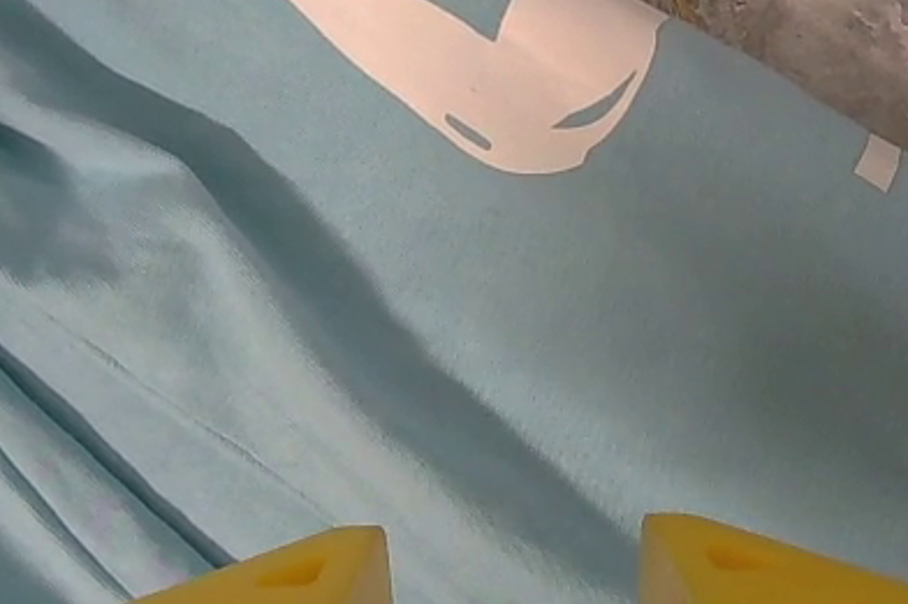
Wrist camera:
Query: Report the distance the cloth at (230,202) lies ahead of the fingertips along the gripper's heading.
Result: 0.071 meters forward.
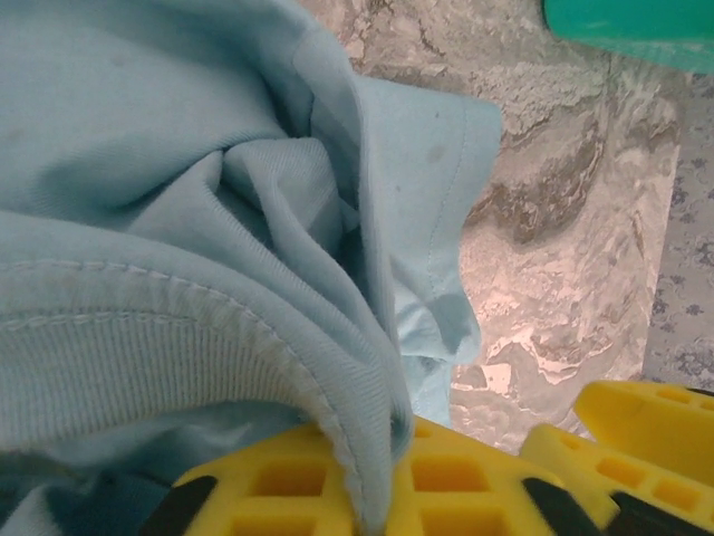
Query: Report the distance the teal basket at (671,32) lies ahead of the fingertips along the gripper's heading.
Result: 0.129 meters forward.
